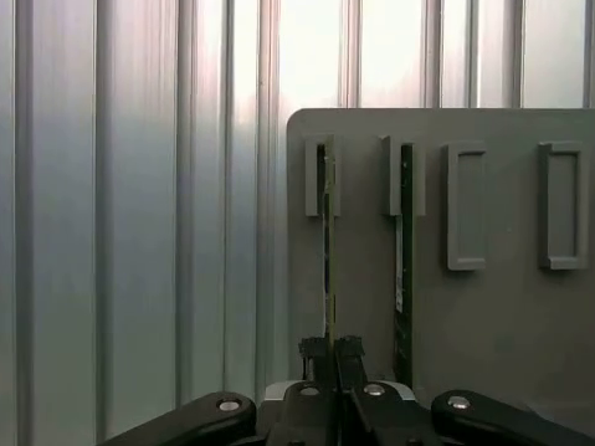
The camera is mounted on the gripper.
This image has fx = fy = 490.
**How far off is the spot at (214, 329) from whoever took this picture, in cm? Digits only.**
24.5

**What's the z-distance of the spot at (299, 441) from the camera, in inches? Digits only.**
3.4

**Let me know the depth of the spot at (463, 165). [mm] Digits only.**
220

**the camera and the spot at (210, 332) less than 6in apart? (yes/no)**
No

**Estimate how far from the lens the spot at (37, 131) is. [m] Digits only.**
0.241

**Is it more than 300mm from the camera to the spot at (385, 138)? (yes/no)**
No

